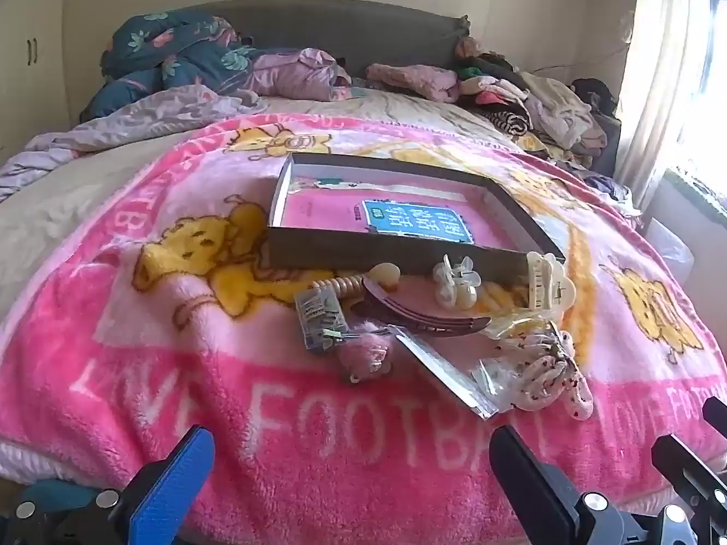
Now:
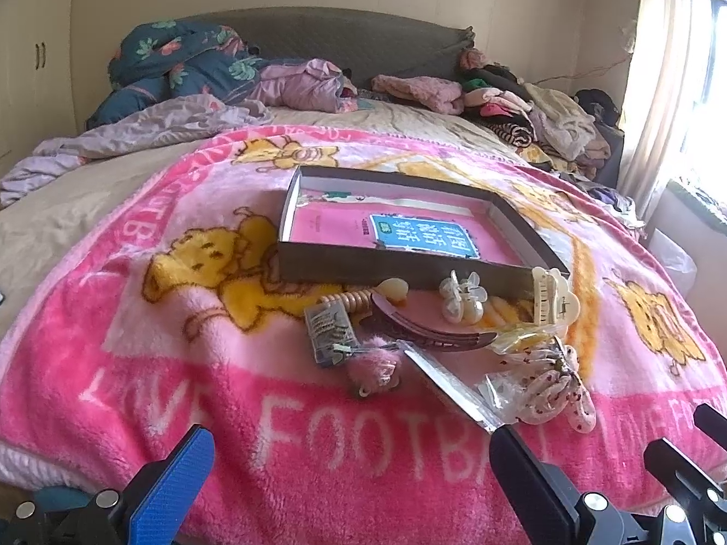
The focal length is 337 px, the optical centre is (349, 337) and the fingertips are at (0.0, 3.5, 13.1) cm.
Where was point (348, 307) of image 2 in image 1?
[339, 292]
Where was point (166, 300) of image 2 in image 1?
[156, 288]
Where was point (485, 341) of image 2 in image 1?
[479, 326]
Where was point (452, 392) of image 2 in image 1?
[445, 378]
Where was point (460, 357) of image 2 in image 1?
[453, 343]
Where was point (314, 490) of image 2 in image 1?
[306, 477]
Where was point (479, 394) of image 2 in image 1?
[473, 379]
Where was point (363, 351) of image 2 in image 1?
[354, 337]
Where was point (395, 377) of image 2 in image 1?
[386, 362]
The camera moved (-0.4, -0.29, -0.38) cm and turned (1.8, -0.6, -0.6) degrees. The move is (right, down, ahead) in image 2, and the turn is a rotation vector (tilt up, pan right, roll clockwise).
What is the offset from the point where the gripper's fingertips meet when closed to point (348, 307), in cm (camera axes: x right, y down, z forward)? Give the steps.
Match in image 1: (339, 292)
Lens distortion: small
Corrected for the turn = (339, 292) rotated by (-1.8, 0.6, 0.6) degrees = (343, 303)
Shift in x = 343 - 348 = -5 px, too small to triangulate
Depth ≈ 27.2 cm
Right of the camera = (x - centre x) · depth / focal length = (348 - 349) · 27.2 / 337 = -0.1 cm
Down from the camera = (y - centre y) · depth / focal length = (307 - 337) · 27.2 / 337 = -2.4 cm
From the fingertips = (right, down, depth) - fingertips = (-0.1, -2.4, 27.2) - (0.0, 3.5, 13.1) = (-0.1, -5.9, 14.1) cm
Is that point where the fingertips would close? no
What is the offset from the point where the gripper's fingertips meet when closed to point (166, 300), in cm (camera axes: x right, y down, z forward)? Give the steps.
Match in image 1: (156, 288)
Lens distortion: too large to triangulate
Depth ≈ 25.3 cm
Right of the camera ≈ -15.4 cm
Down from the camera ≈ -3.2 cm
From the fingertips = (right, down, depth) - fingertips = (-15.4, -3.2, 25.3) - (0.0, 3.5, 13.1) = (-15.4, -6.7, 12.2) cm
Is that point where the fingertips would close? no
